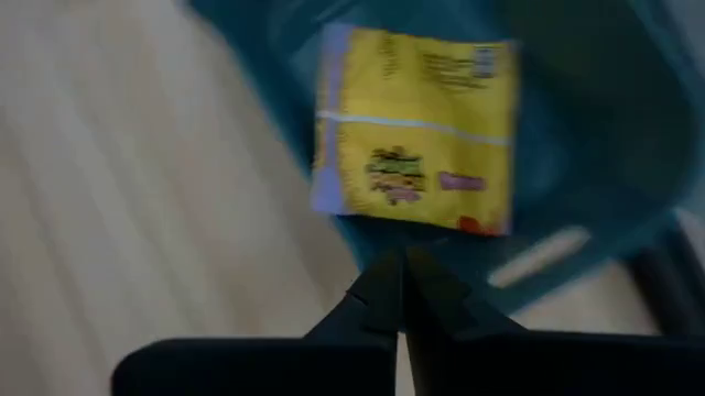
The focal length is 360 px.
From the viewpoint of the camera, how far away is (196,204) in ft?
0.504

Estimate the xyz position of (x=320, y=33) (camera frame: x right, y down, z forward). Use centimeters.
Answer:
(-1.5, -7.3, 15.5)

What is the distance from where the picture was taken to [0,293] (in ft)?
0.483

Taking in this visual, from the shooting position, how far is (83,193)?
152 mm

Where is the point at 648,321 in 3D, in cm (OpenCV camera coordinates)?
(13.1, 5.4, 15.9)

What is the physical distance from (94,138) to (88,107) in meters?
0.014

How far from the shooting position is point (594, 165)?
14.5 centimetres

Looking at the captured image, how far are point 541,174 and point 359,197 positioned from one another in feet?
0.263

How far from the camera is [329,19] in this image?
0.506 ft

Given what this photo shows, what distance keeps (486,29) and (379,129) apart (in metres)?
0.069

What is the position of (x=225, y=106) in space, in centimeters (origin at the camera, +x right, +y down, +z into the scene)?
(-5.7, -4.2, 15.7)

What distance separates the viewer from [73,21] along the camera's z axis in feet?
0.512

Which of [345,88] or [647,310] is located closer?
[345,88]

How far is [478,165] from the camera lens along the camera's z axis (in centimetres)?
14.4

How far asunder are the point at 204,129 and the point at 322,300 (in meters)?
0.090

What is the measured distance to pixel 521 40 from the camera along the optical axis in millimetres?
149

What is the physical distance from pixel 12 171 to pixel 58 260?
0.141 ft

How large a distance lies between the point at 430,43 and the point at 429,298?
11.6 cm

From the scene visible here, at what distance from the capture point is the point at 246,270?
15.3 centimetres
